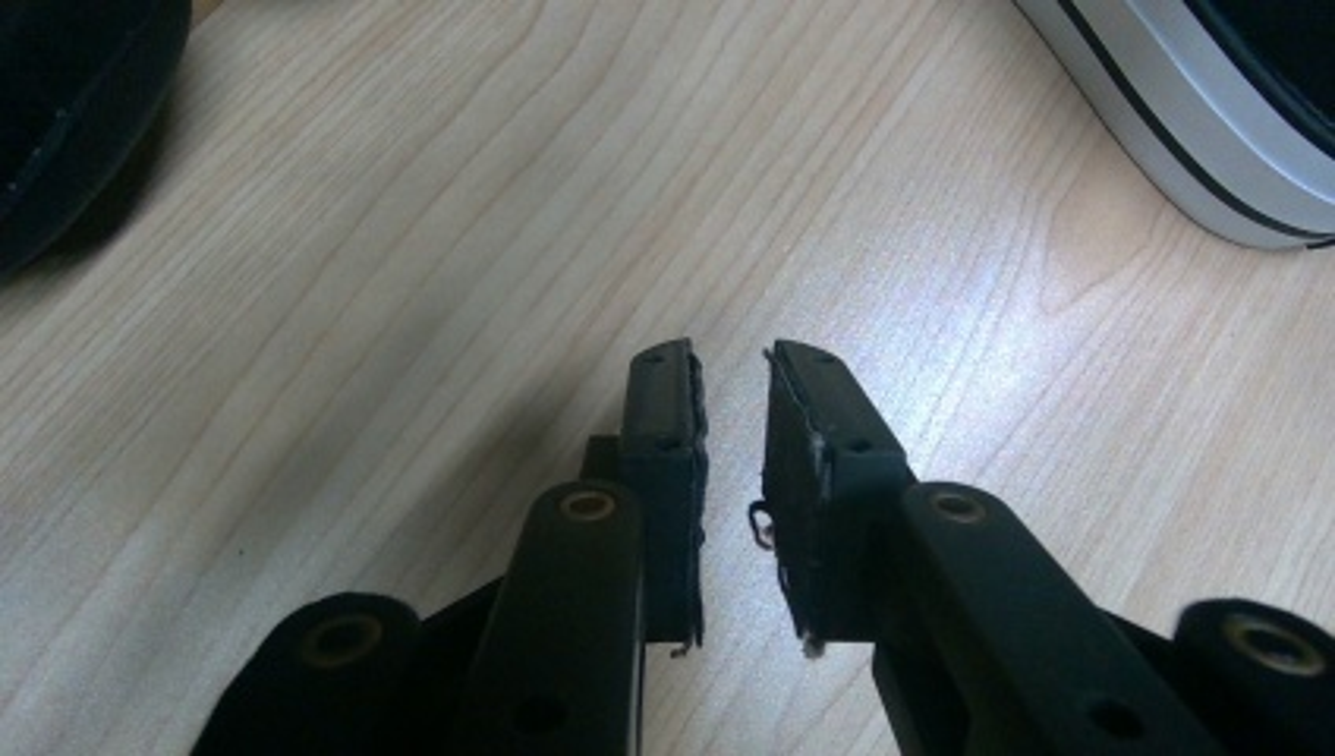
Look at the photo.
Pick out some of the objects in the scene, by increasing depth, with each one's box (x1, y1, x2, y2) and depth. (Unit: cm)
- black object: [195, 340, 708, 756], 6.4 cm
- black object: [753, 340, 1335, 753], 6.4 cm
- black object: [0, 0, 192, 274], 9.8 cm
- silver and black device: [1017, 0, 1335, 249], 13.8 cm

